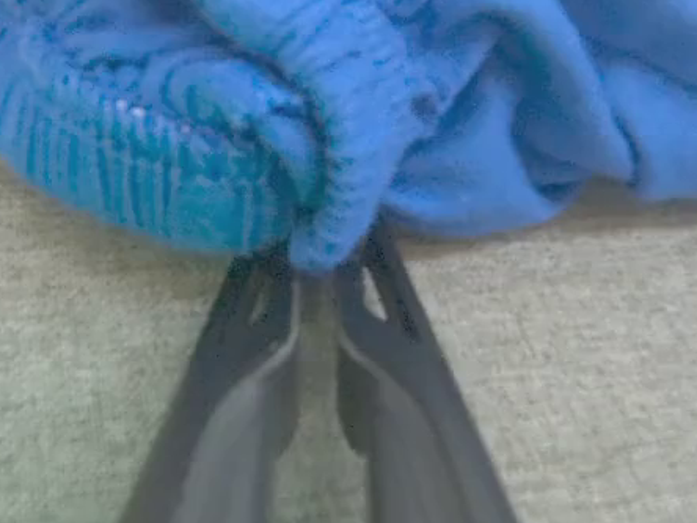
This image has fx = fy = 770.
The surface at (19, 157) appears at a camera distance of 9.5cm.
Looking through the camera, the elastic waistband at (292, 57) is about 8.5cm away.
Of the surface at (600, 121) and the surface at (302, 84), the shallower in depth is the surface at (302, 84).
